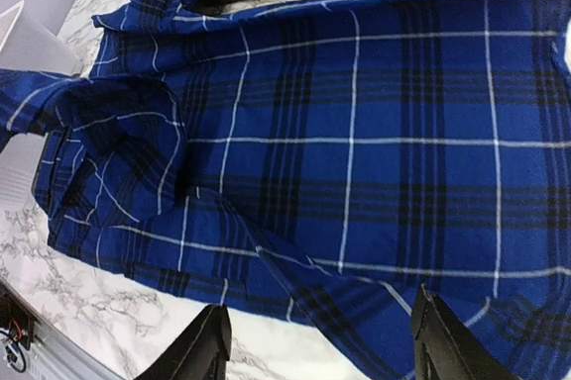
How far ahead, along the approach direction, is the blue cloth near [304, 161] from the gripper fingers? about 209 millimetres
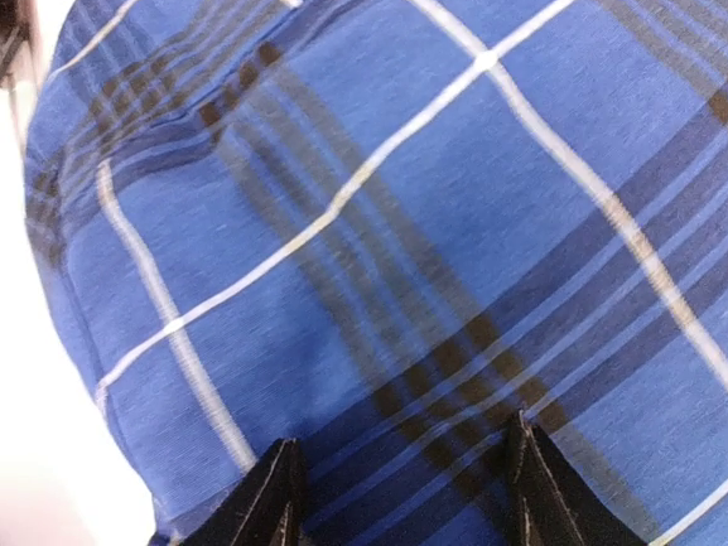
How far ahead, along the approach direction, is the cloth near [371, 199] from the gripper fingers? about 35 millimetres
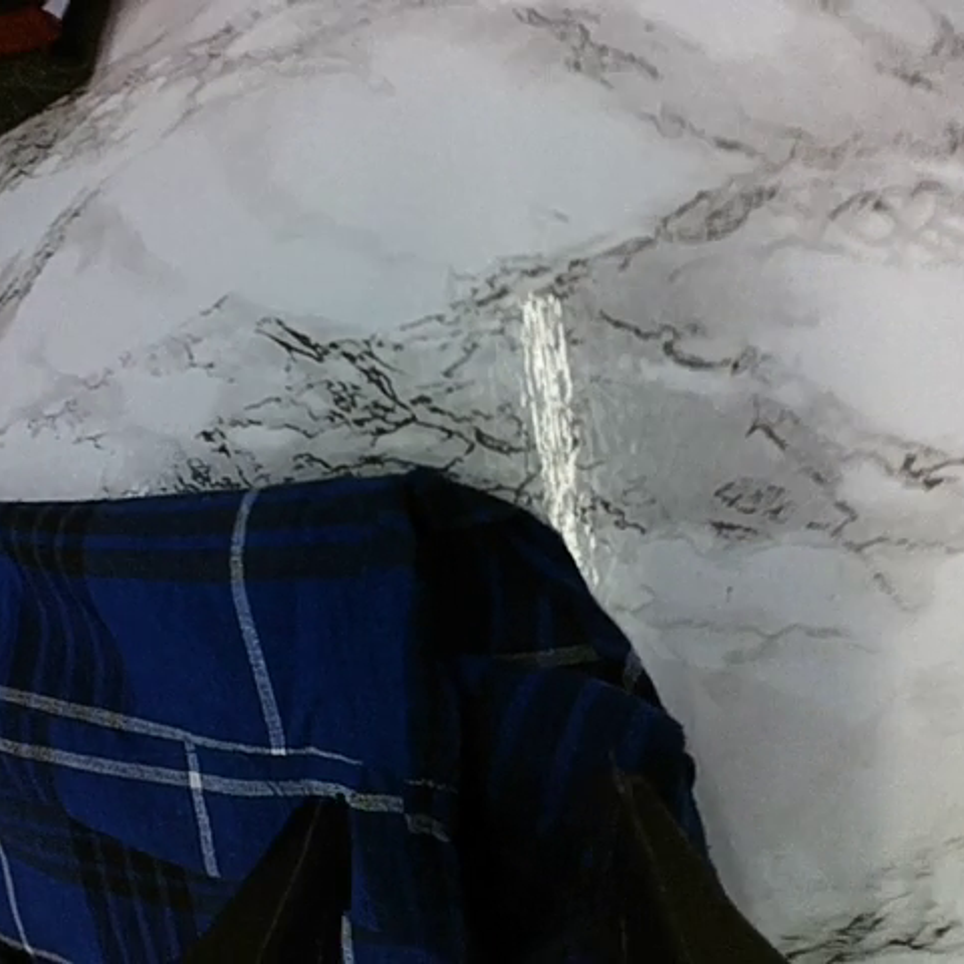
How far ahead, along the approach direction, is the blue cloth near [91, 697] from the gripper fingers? about 44 millimetres
